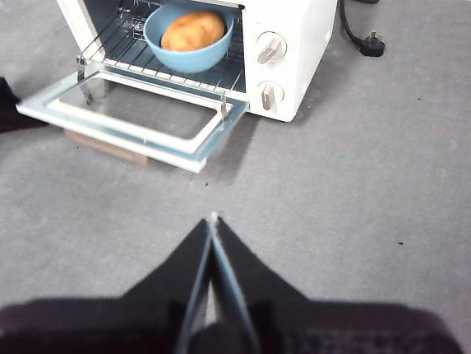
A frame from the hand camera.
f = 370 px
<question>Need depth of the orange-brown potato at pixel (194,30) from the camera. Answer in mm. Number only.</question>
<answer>482</answer>
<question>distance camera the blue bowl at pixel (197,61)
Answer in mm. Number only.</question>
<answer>484</answer>
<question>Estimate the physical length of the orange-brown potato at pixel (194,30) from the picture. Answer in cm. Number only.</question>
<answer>8.7</answer>
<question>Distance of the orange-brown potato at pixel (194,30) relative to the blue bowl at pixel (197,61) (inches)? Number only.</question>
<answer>1.5</answer>
